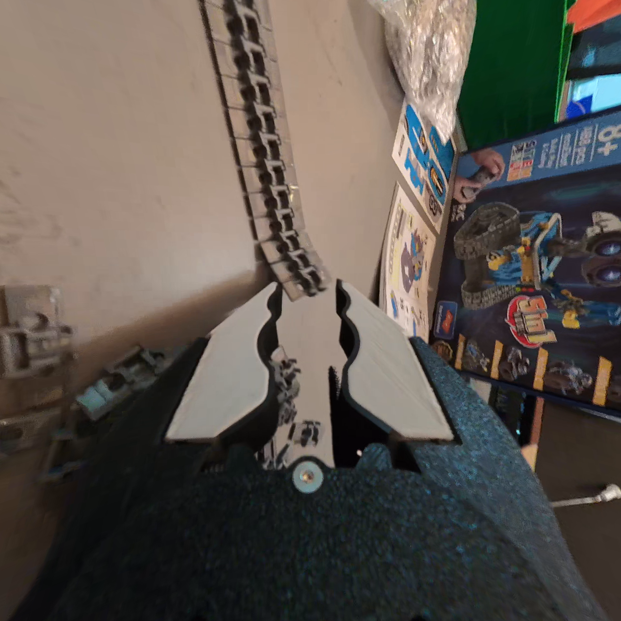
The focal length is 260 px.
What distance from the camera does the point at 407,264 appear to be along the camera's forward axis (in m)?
0.29

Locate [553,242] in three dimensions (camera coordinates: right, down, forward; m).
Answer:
(0.282, -0.079, 0.303)

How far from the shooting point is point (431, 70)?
0.668 ft

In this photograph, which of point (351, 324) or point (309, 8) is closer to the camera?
point (351, 324)

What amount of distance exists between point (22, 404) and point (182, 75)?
0.13 metres

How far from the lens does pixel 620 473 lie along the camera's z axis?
271 millimetres

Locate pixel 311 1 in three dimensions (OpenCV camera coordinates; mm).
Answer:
(0, -178, 150)

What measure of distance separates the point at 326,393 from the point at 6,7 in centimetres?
22.7

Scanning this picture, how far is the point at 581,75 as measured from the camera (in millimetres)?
717

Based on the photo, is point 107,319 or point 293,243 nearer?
point 107,319

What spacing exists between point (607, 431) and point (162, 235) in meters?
0.46

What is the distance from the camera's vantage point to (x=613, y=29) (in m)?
0.74

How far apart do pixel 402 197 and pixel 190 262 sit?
224mm

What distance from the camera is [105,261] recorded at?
0.10 m

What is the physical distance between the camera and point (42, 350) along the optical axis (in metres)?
0.08

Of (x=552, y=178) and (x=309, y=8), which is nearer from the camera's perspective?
(x=309, y=8)

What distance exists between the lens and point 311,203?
0.17 meters
